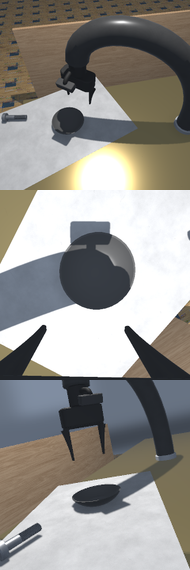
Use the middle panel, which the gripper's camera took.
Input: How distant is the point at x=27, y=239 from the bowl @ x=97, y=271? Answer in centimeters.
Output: 14.8 cm.
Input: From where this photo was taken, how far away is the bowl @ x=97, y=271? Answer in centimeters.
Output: 25.8 cm.
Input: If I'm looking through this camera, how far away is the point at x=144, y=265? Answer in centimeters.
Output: 27.3 cm.
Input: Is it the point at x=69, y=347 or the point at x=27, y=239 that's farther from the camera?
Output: The point at x=69, y=347.
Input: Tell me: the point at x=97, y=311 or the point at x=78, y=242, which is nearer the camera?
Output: The point at x=78, y=242.
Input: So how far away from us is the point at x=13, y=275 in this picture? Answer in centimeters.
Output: 24.1 cm.
